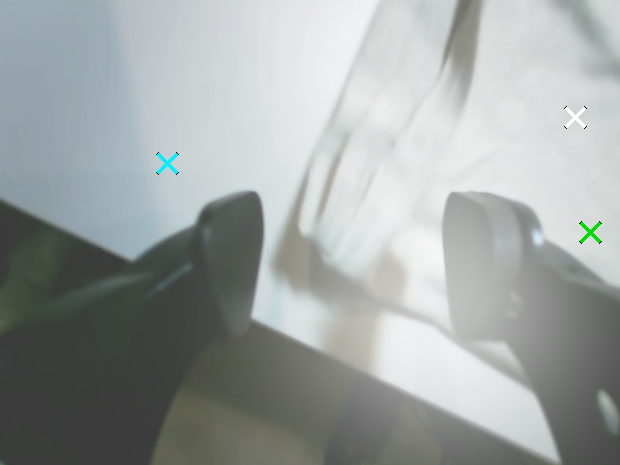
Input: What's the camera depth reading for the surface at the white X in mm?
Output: 143 millimetres
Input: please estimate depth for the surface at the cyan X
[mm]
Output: 154 millimetres
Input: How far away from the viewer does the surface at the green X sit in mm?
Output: 149 millimetres
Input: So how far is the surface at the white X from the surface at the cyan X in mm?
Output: 179 millimetres
